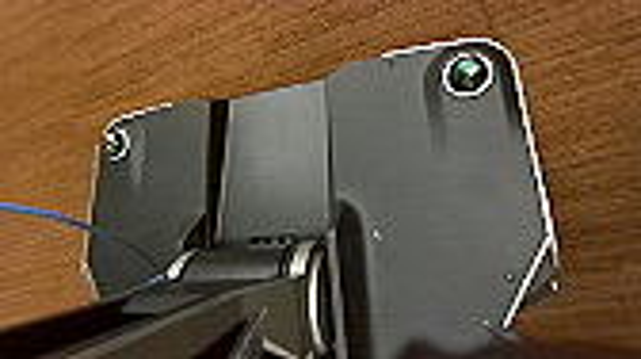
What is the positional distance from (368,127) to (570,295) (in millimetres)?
425

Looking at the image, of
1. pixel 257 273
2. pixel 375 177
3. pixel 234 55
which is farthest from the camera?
pixel 234 55

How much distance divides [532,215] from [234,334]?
0.326 metres

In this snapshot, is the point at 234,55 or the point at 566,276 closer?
the point at 566,276

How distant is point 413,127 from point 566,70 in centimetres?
27.3

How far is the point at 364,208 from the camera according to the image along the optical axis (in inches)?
16.56

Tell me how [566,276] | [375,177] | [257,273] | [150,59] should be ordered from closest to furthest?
[257,273], [375,177], [566,276], [150,59]

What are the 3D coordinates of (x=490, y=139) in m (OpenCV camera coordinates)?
(0.196, -0.046, 0.396)

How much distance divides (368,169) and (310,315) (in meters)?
0.186

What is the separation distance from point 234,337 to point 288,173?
0.302 metres

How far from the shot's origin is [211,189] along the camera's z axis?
1.685 feet

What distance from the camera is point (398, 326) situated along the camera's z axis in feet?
1.271

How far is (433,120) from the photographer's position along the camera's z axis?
41.9cm

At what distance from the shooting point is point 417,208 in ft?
1.331

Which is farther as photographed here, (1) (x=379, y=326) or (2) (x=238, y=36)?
(2) (x=238, y=36)

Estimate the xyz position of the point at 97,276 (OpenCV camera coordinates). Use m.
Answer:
(-0.356, 0.156, 0.551)

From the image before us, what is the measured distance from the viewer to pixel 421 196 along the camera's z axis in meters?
0.407

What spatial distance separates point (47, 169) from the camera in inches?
36.81

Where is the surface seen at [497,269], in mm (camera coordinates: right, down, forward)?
(193, 97, 373)

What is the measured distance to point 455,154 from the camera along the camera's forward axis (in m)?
0.404

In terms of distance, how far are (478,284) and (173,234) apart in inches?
16.31

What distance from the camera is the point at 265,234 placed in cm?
48.0

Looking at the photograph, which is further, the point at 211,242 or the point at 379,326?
the point at 211,242
